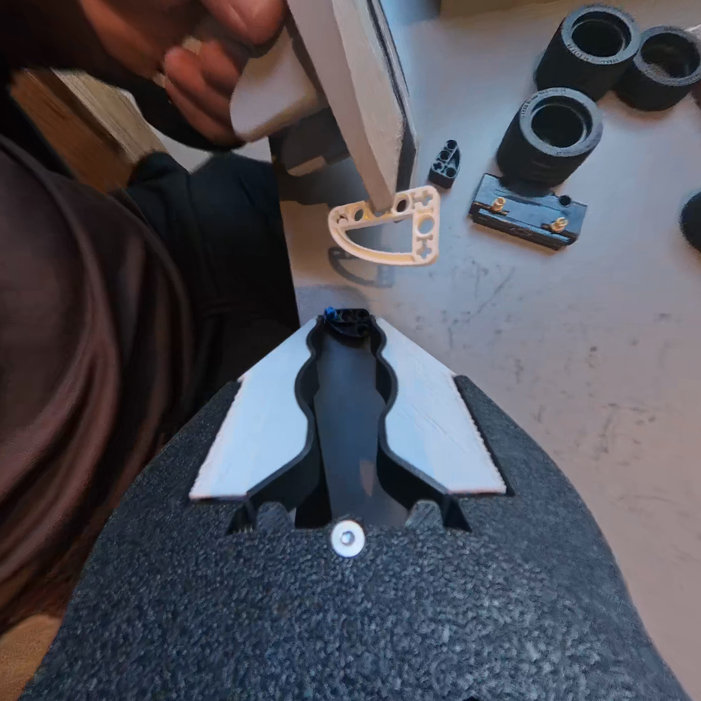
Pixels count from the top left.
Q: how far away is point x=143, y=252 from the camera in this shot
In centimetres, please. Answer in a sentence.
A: Point x=143, y=252 appears at a camera distance of 21.2 cm.
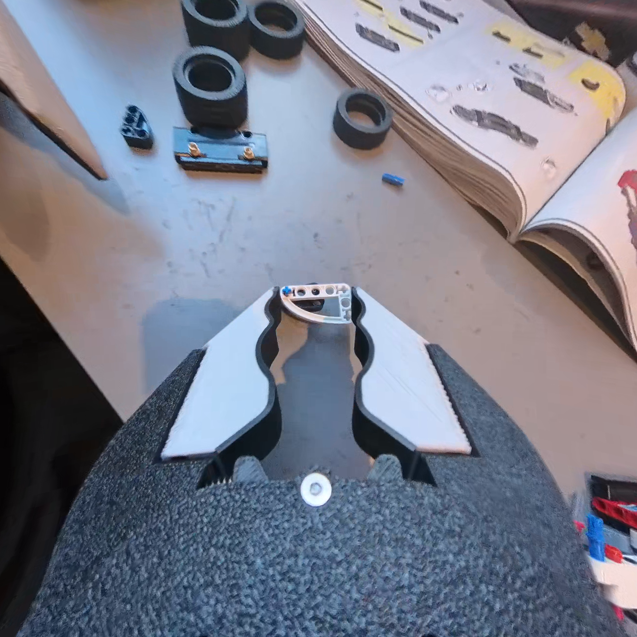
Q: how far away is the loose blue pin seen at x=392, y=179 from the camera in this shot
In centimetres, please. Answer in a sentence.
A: The loose blue pin seen at x=392, y=179 appears at a camera distance of 19.3 cm.
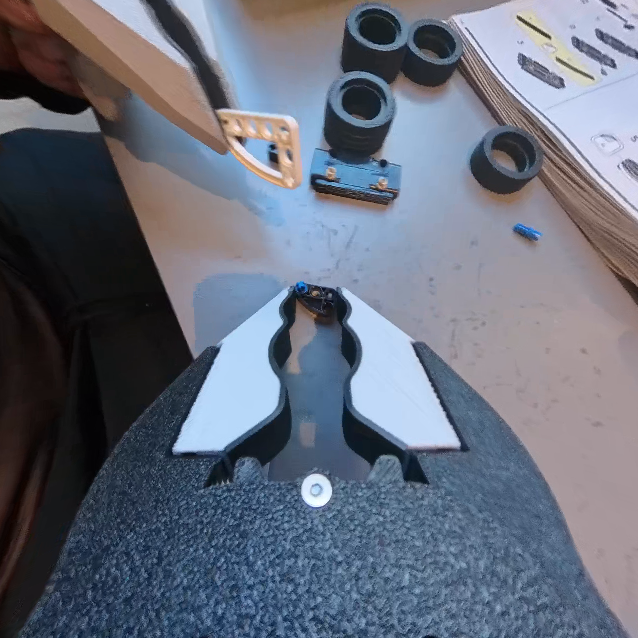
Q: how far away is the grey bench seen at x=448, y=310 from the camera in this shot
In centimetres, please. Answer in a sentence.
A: The grey bench seen at x=448, y=310 appears at a camera distance of 16.3 cm.
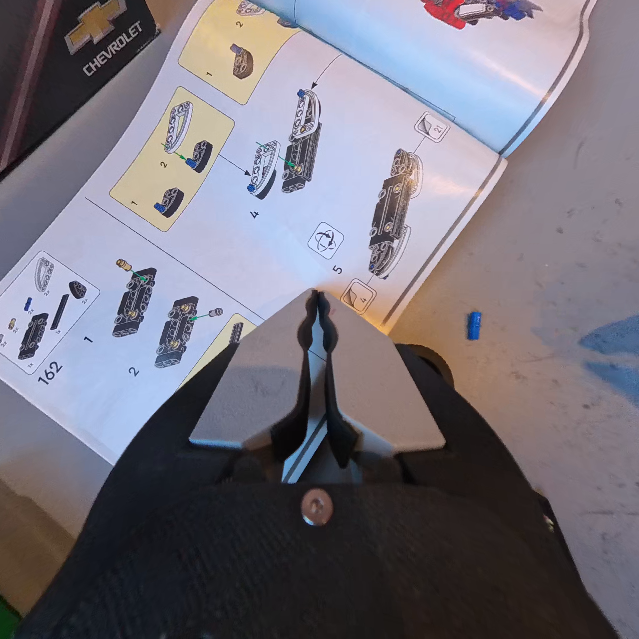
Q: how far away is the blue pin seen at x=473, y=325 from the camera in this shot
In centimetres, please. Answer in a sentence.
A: The blue pin seen at x=473, y=325 appears at a camera distance of 15.2 cm.
